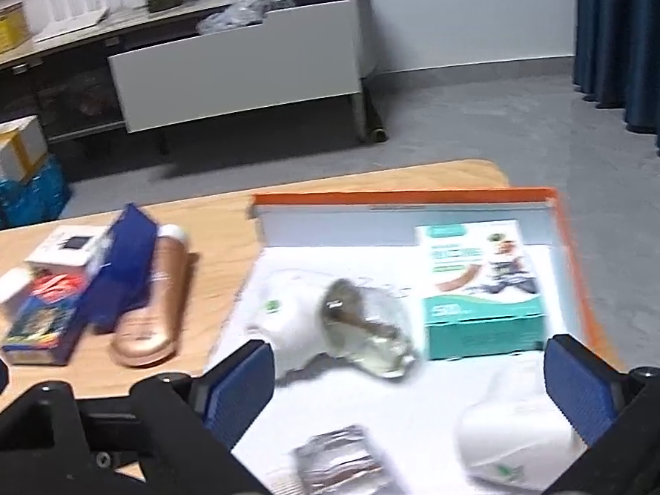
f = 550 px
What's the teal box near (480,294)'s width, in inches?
The teal box near (480,294) is approximately 2.7 inches in width.
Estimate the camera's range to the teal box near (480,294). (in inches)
The z-distance from the camera to the teal box near (480,294) is 12.6 inches.
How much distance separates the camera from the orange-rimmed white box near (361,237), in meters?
From where the picture was taken, the orange-rimmed white box near (361,237) is about 0.416 meters away.
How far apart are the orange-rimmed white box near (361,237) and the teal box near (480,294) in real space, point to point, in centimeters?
The orange-rimmed white box near (361,237) and the teal box near (480,294) sit about 12.8 centimeters from each other.
